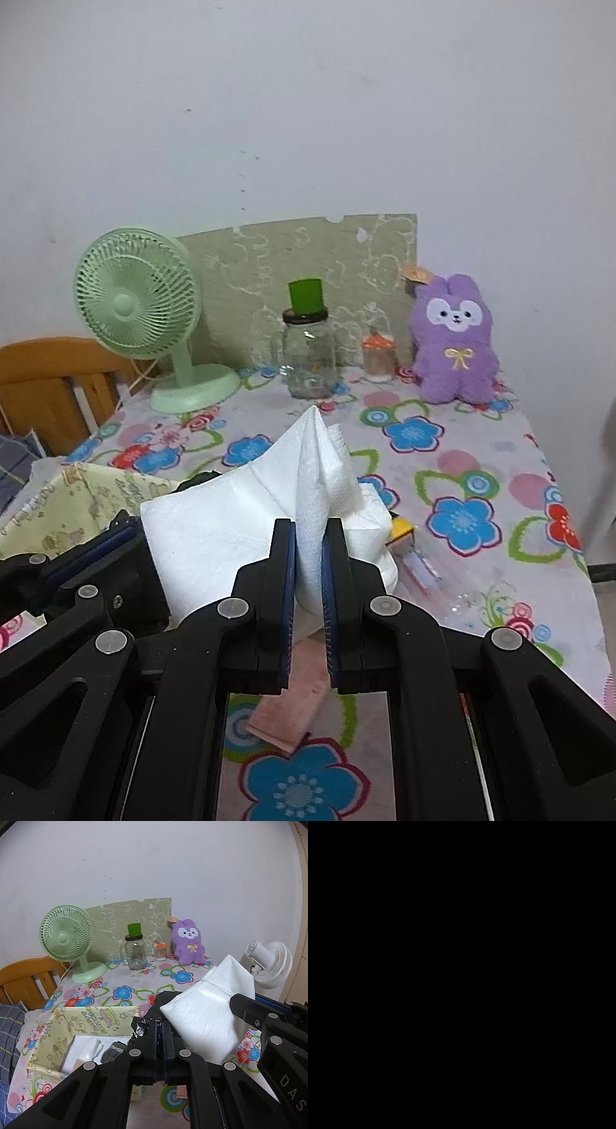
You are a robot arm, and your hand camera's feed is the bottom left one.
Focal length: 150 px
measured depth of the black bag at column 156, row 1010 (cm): 13.2
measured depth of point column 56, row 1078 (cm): 14.2
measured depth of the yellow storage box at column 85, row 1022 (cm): 28.2
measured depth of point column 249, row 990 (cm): 11.3
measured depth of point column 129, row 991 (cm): 47.8
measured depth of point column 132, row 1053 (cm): 7.6
